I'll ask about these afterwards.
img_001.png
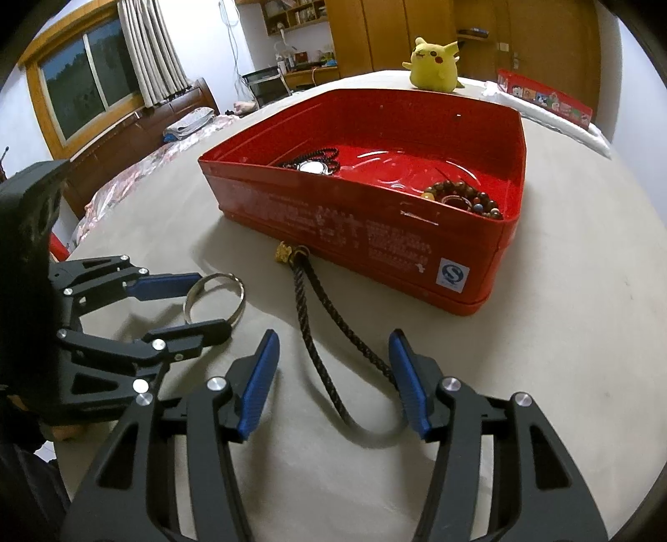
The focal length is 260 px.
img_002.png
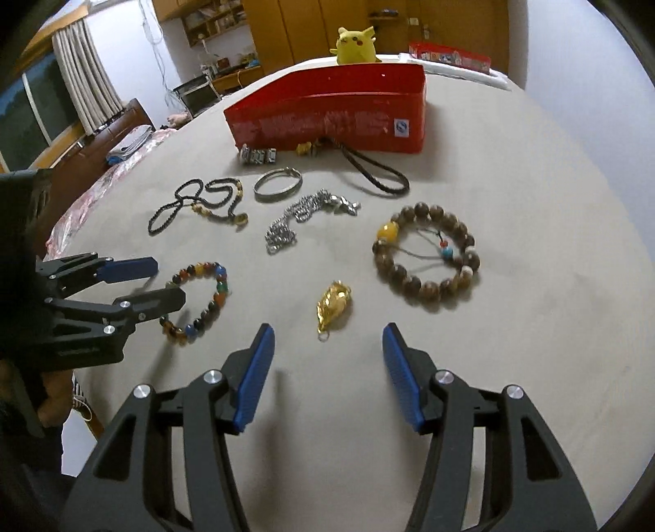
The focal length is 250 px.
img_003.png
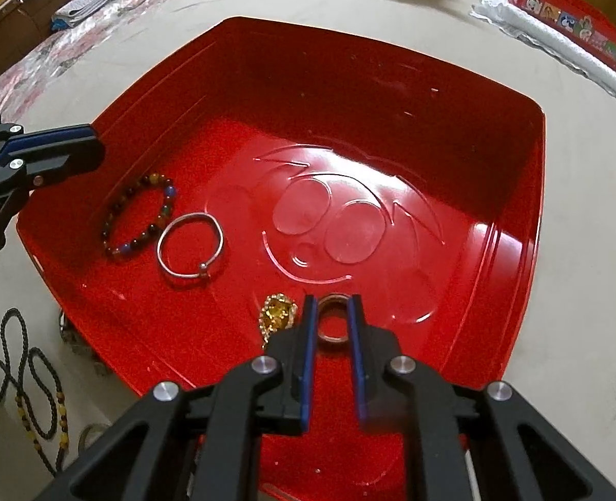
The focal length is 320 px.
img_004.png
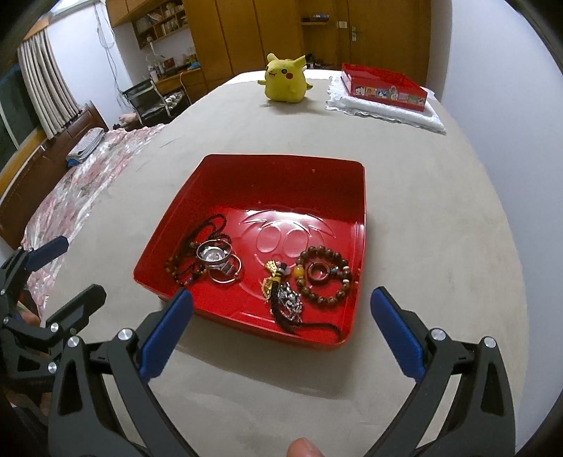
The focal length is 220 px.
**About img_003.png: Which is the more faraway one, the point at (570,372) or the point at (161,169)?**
The point at (161,169).

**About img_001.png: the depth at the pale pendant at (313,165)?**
About 231 millimetres.

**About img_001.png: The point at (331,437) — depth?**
About 102 millimetres.

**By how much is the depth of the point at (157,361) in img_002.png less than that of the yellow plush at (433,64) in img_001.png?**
278 millimetres.

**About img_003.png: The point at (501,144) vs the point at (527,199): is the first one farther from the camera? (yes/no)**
Yes.

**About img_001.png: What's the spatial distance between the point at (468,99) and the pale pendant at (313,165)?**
About 192 millimetres.

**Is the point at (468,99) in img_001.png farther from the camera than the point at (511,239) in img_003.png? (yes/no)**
Yes.

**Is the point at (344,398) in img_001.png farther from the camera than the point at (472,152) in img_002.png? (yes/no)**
No.

